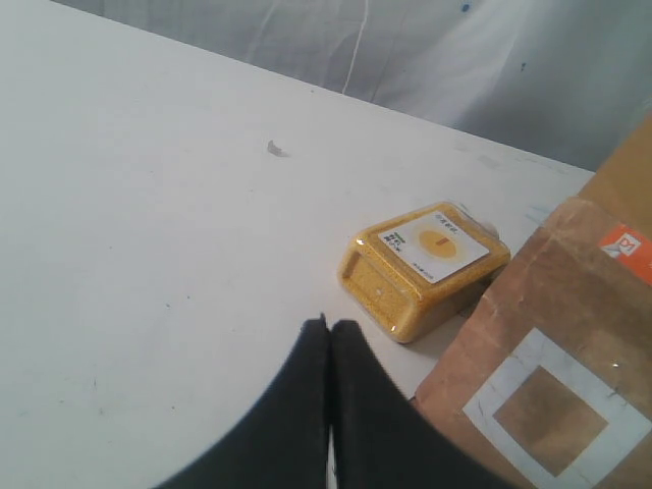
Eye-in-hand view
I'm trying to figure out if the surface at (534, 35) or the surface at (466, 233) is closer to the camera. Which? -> The surface at (466, 233) is nearer the lens.
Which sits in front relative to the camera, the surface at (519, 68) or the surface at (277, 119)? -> The surface at (277, 119).
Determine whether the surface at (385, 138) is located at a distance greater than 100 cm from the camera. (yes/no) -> No.
